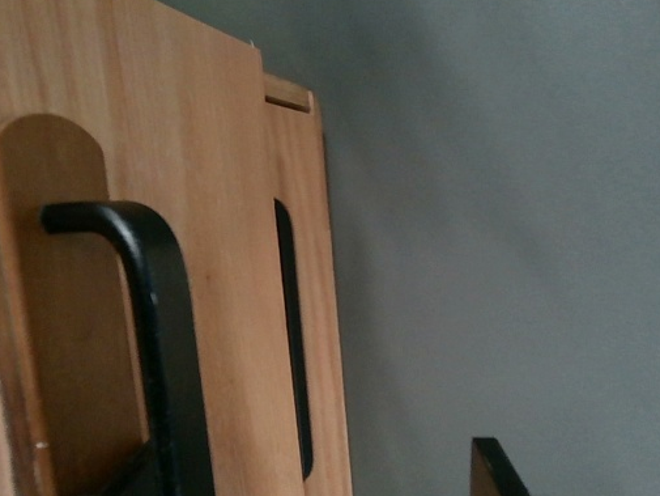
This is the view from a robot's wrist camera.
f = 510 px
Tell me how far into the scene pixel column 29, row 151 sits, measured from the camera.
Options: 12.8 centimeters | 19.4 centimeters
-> 12.8 centimeters
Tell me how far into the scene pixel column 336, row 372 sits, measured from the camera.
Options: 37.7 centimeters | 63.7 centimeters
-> 37.7 centimeters
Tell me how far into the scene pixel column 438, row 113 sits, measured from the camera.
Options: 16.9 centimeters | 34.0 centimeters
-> 34.0 centimeters
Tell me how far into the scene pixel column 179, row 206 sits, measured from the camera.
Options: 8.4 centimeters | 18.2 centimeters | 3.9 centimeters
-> 18.2 centimeters
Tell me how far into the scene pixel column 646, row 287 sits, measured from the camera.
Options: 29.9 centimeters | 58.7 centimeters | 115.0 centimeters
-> 29.9 centimeters
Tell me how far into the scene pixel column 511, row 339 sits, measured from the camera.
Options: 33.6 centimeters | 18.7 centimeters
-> 33.6 centimeters
